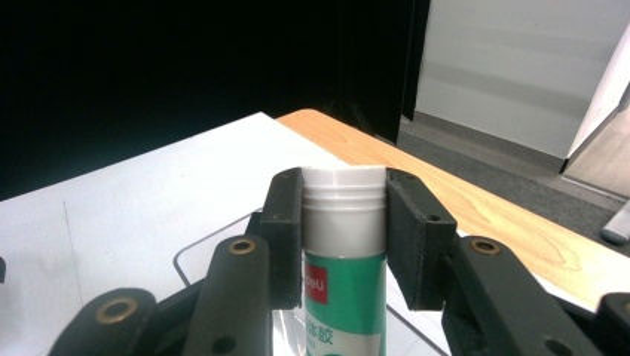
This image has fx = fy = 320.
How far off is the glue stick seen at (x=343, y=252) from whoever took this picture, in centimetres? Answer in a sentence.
Along the camera's viewing axis, the glue stick seen at (x=343, y=252) is 8.9 centimetres out.
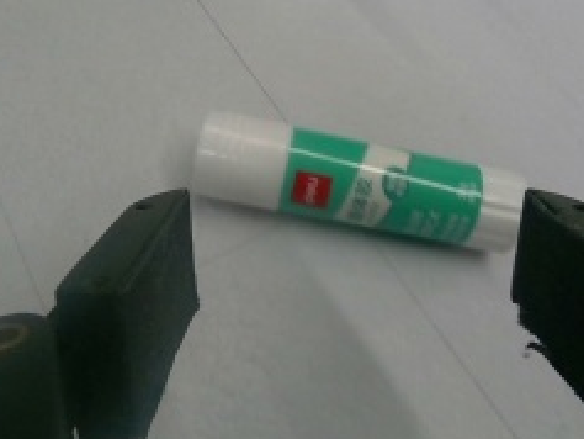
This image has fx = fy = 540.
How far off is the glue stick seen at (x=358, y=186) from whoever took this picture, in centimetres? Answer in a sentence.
Along the camera's viewing axis, the glue stick seen at (x=358, y=186) is 15.0 centimetres out.
